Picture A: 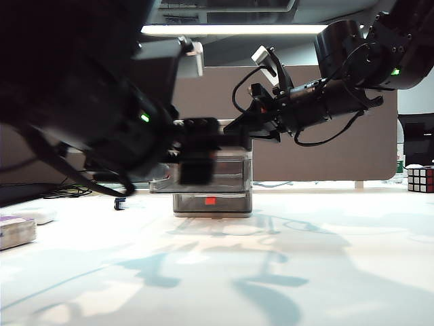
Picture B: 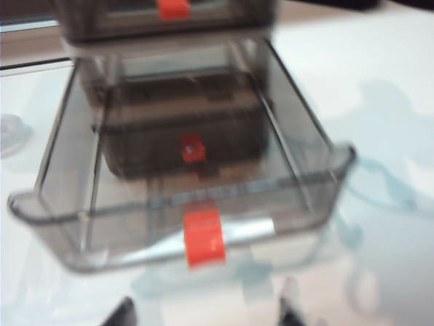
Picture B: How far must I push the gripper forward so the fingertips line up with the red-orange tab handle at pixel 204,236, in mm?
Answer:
About 35 mm
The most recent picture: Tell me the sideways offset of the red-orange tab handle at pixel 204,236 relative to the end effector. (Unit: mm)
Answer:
Left 5 mm
